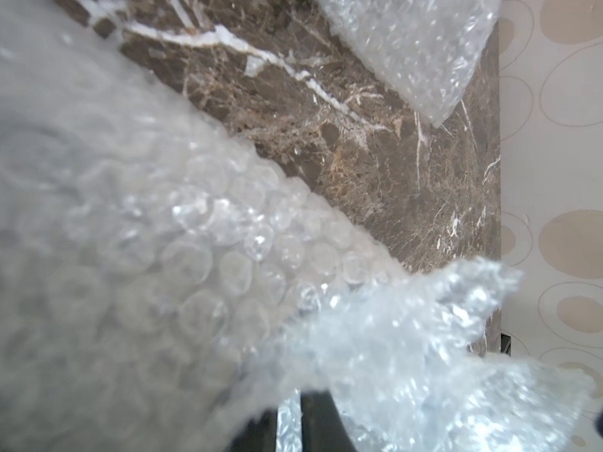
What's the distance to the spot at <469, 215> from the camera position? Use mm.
The distance between the lens and the spot at <469, 215> is 337 mm.
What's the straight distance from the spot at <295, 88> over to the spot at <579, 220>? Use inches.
The direct distance between the spot at <295, 88> and the spot at <579, 220> works out to 21.1 in.
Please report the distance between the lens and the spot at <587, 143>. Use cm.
The z-distance from the camera to the spot at <587, 143> is 40.9 cm.
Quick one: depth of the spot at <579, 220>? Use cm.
The estimated depth of the spot at <579, 220> from the camera is 43.0 cm.
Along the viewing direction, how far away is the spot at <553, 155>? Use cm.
The z-distance from the camera to the spot at <553, 155> is 43.6 cm.
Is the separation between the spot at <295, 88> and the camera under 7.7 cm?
No.
